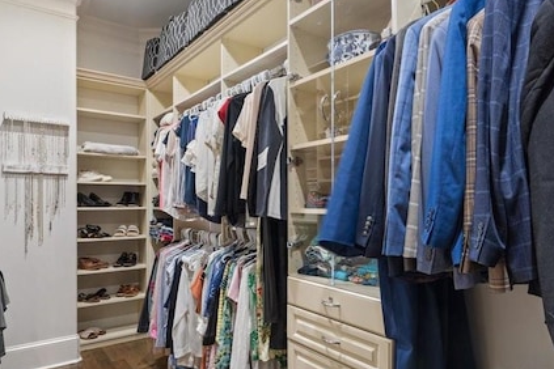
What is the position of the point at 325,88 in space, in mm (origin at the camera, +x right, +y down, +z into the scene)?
(215, -410, 1660)

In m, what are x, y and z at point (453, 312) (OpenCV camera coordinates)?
(0.61, 0.44, 1.24)

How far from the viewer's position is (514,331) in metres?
1.17

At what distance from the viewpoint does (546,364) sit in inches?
42.8

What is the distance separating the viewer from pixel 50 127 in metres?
3.35

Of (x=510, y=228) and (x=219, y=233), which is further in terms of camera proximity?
(x=219, y=233)

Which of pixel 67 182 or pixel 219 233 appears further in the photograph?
pixel 67 182

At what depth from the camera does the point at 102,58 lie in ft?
13.4

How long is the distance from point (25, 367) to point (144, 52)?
288 centimetres

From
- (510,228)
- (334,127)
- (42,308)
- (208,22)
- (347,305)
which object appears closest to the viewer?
(510,228)

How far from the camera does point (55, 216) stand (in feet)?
11.0

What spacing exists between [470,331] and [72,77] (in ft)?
11.3

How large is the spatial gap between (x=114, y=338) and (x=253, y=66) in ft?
9.35

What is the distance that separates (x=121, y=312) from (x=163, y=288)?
141cm

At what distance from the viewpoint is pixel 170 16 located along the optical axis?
12.6 feet

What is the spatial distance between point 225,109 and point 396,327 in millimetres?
1444

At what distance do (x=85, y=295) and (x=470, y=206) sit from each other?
3.77 meters

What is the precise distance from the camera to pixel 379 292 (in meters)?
1.28

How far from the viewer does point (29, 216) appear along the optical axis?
3.25 meters

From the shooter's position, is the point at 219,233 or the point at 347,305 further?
the point at 219,233

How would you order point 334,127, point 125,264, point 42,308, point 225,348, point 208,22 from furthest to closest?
point 125,264 → point 42,308 → point 208,22 → point 225,348 → point 334,127

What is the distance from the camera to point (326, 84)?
1639 mm

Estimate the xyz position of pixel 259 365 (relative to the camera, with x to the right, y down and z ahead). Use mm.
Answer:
(-75, 883, 1872)
